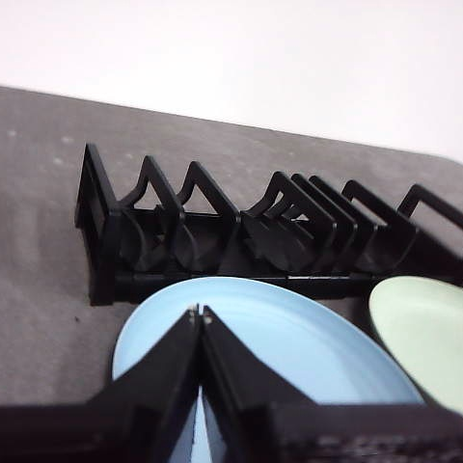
The straight-line distance between the gripper tips and the rack at (269, 237) is 0.31 m.
The approach-axis offset between the TCP and the blue plate at (287, 339) is 0.17 m.
The side of the gripper that the blue plate at (287, 339) is on is the right.
